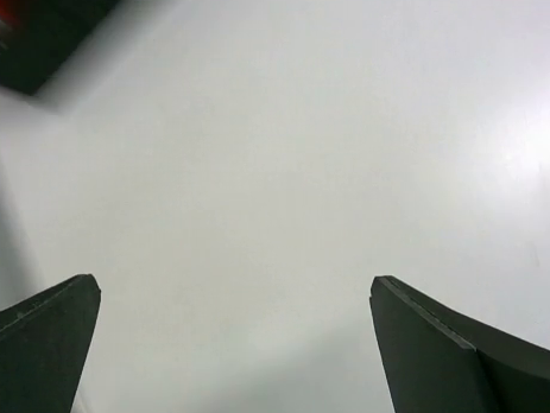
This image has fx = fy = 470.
Query: Estimate how far the spot at pixel (172, 133) lies from the spot at pixel (318, 201) in the physical scene. Give it in cm.
Result: 13.3
Query: What's the distance to the spot at pixel (111, 311) from the camera position (cm)?
Result: 37.6
Query: Which has the larger distance to the camera, the spot at pixel (318, 201) or the spot at pixel (443, 364)?
Result: spot at pixel (318, 201)
Query: the spot at pixel (172, 133) or the spot at pixel (429, 50) nearer to camera
Result: spot at pixel (429, 50)
